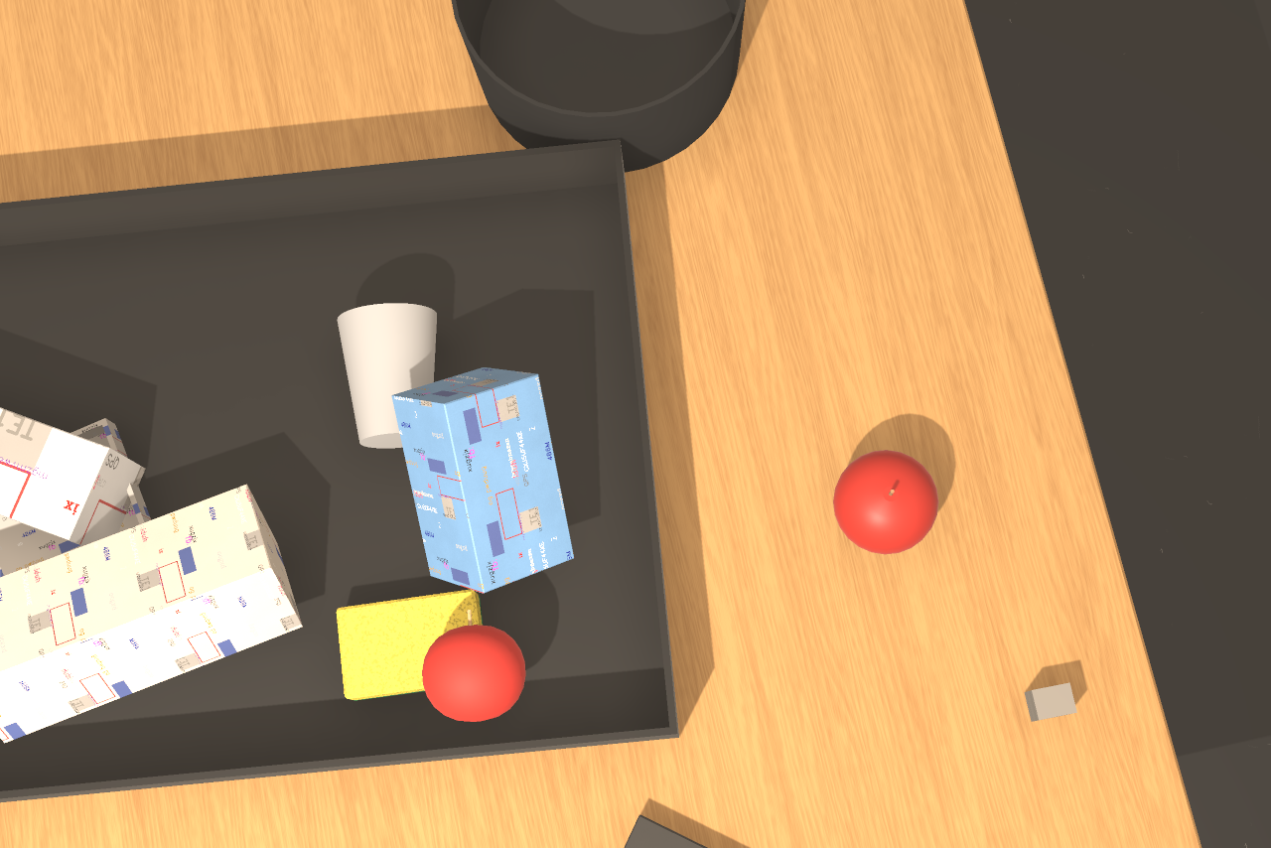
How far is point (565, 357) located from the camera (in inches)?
47.95

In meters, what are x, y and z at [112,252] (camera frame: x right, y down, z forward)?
(-0.378, -0.124, 1.248)

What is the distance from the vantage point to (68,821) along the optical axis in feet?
3.829

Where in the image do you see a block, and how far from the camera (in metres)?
(1051, 702), 1.131 metres

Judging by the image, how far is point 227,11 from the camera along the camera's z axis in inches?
50.67

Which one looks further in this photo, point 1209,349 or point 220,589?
point 1209,349

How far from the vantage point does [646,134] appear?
1183mm

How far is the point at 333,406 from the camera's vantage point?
3.993ft

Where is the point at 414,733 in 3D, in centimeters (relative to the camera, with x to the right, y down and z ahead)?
(-14.9, 20.9, 116.7)

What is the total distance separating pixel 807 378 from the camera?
3.973 ft

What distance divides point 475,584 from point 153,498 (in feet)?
0.861

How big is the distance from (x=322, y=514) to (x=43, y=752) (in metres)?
0.246

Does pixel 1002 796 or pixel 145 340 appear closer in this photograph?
pixel 1002 796

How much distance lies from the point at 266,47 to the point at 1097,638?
73.2 centimetres

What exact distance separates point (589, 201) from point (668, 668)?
35.1 cm

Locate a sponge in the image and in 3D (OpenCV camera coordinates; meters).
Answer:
(396, 640), at (-0.159, 0.145, 1.152)

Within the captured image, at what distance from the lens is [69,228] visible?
1.231 metres

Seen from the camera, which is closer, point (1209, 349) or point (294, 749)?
point (294, 749)

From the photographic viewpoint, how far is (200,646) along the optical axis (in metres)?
1.122
